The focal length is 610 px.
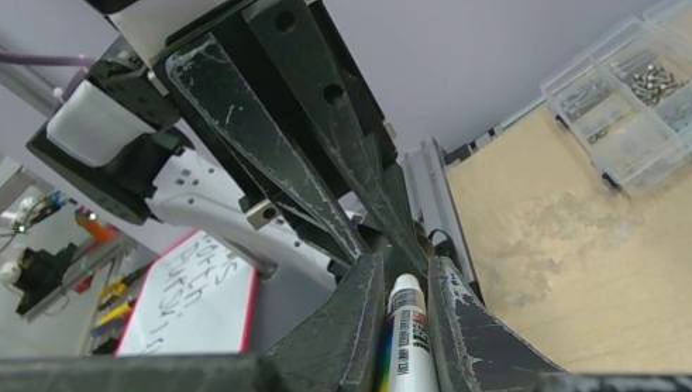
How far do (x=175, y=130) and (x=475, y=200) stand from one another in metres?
0.34

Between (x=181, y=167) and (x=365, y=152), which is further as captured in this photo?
(x=181, y=167)

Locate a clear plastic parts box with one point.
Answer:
(682, 86)

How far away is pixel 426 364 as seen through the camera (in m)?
0.11

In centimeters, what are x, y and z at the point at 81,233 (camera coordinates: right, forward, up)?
(-68.1, 168.1, -9.4)

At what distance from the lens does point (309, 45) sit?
9.00 inches

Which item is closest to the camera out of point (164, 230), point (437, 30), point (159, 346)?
point (437, 30)

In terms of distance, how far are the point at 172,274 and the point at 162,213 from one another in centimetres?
56.2

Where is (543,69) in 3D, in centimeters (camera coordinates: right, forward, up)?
(25.7, 76.5, 16.4)

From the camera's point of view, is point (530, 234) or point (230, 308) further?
point (230, 308)

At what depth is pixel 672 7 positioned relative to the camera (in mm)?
664

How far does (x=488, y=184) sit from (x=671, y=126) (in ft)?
0.73

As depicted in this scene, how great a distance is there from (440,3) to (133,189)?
395mm

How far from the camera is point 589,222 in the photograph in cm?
57.3

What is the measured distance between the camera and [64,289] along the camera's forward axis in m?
1.64

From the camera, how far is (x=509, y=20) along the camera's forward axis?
722mm

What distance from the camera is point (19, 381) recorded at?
0.04 meters

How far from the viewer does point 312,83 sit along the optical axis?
232 millimetres
